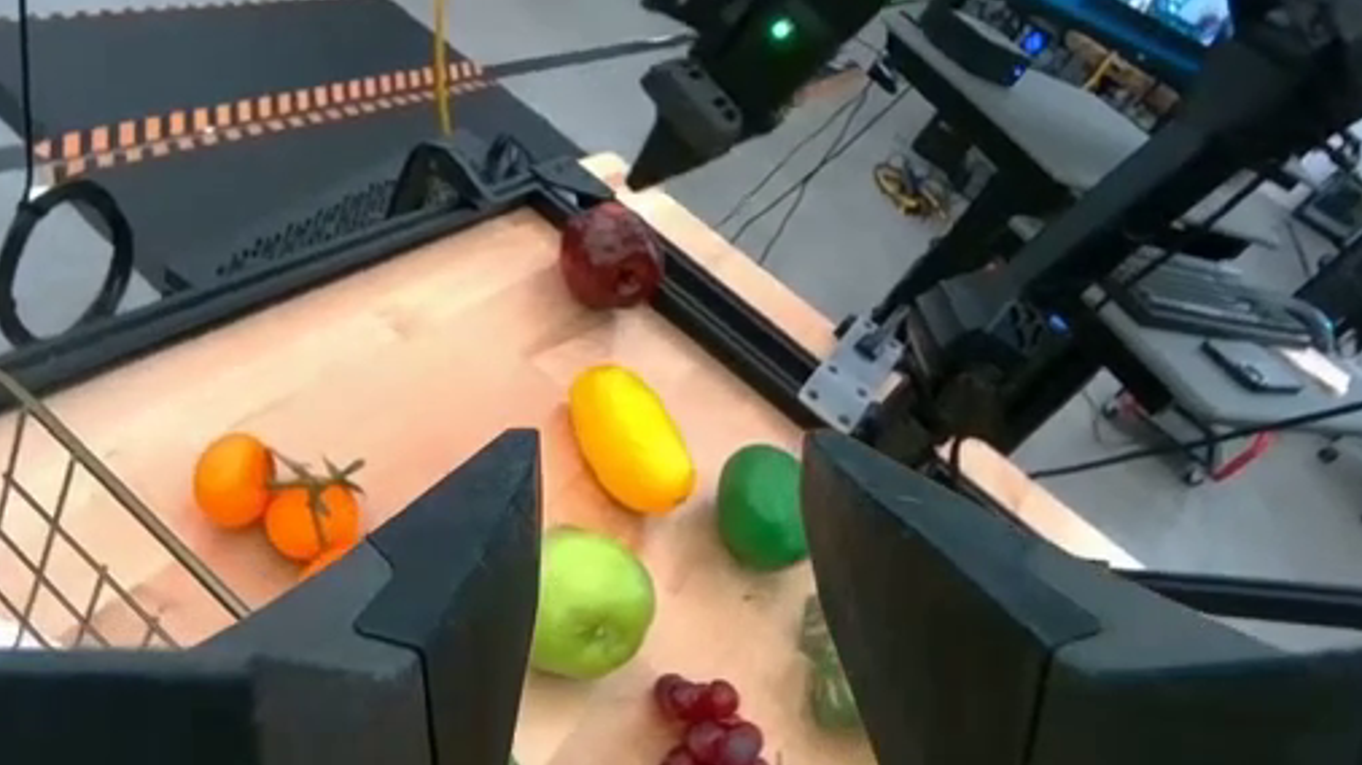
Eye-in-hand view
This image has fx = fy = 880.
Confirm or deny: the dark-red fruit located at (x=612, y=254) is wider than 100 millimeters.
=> No
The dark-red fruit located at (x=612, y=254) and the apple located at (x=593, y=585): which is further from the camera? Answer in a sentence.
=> The dark-red fruit is deeper.
